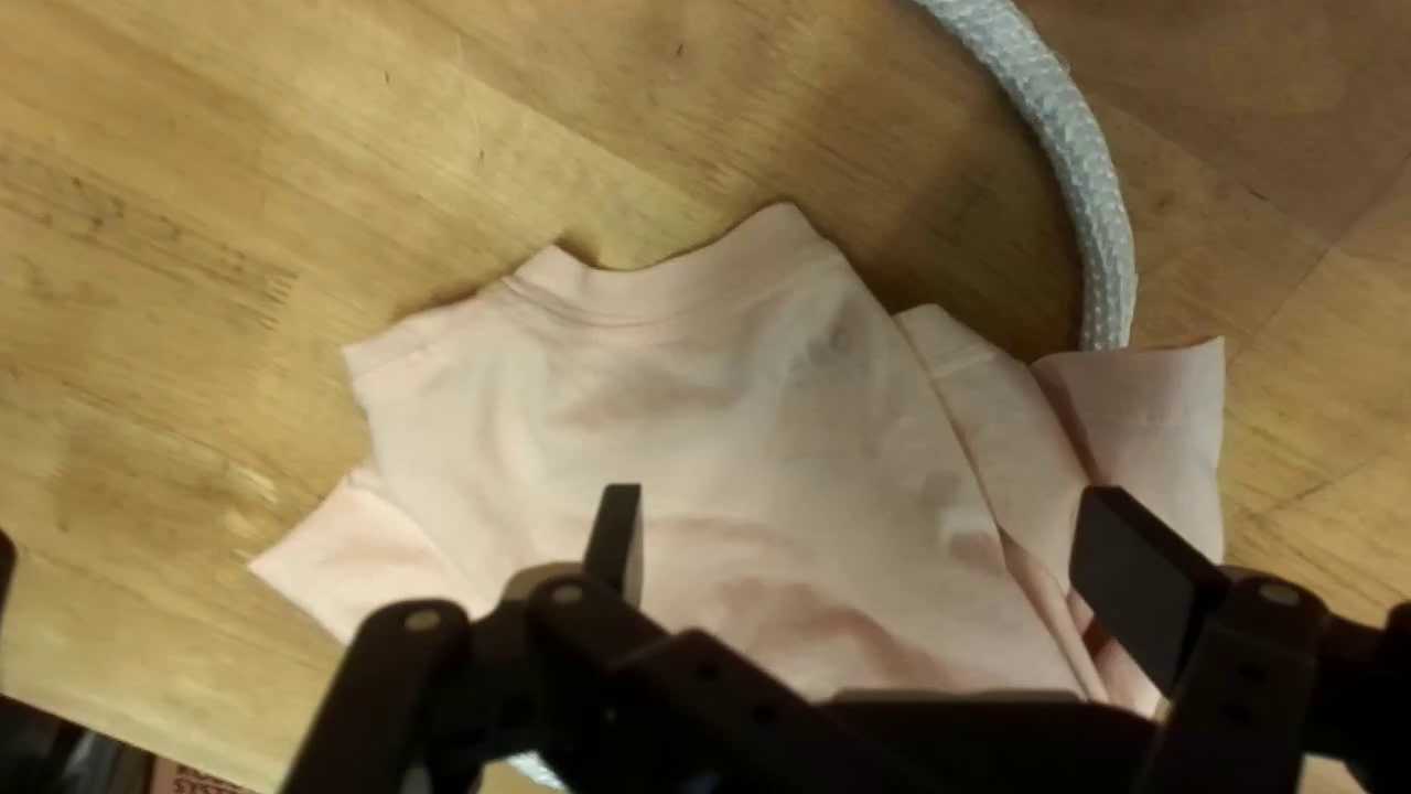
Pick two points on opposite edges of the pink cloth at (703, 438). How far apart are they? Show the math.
Real span ≈ 24.5 cm
Edge pixels: (358, 397), (1217, 501)
Span in the image = √((1217 − 358)² + (501 − 397)²) = 865 px
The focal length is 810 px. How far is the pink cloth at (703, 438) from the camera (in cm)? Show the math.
Distance = focal length × real span / span in the image = 810 × 24.5 / 865 = 22.9 cm
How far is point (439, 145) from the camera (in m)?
0.23
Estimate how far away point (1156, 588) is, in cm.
13.1
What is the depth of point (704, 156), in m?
0.23
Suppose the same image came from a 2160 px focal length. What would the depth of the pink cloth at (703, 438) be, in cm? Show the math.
Distance = focal length × real span / span in the image = 2160 × 24.5 / 865 = 61.2 cm
